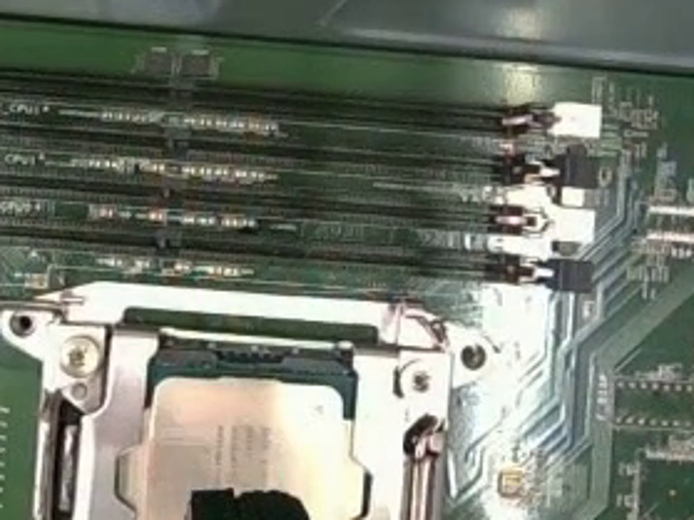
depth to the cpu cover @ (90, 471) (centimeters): 19.6
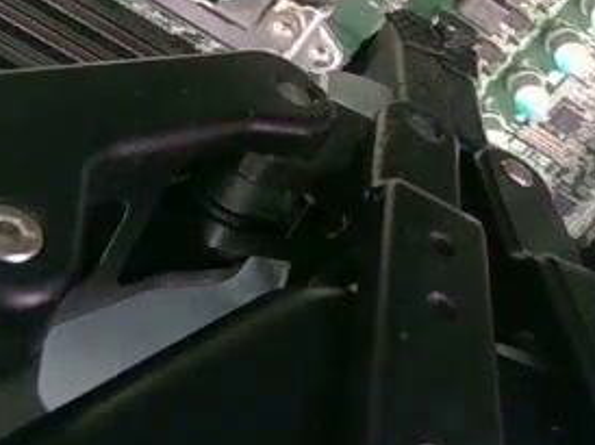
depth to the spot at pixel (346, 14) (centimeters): 19.6
